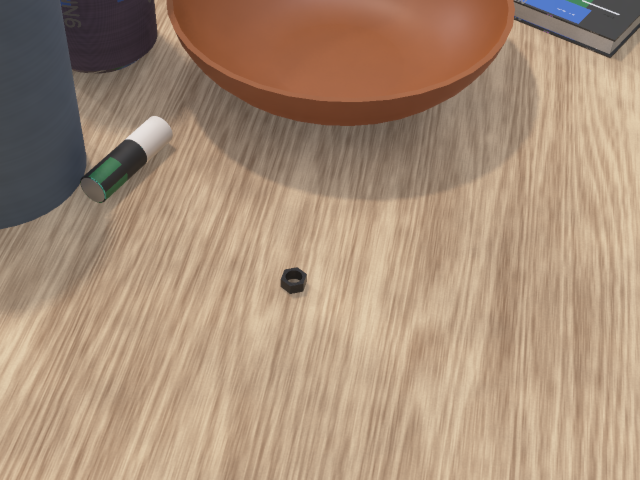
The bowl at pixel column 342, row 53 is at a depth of 21.7 in.
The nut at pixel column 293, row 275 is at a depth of 17.4 in.
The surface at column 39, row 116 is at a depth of 17.1 in.
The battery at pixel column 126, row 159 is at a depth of 18.7 in.
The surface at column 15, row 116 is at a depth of 16.8 in.
